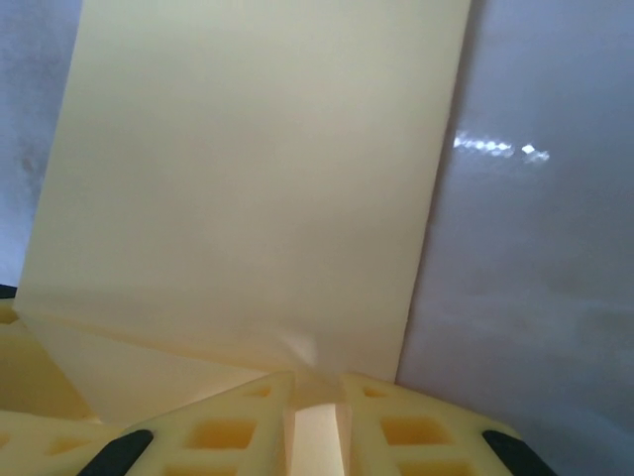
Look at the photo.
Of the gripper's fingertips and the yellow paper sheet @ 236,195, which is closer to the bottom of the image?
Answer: the gripper's fingertips
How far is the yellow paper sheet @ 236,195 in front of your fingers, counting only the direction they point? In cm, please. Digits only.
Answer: 1.9
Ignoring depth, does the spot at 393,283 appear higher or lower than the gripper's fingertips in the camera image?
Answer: higher
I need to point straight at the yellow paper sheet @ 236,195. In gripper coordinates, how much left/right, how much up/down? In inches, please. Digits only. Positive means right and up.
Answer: -0.8, 1.7
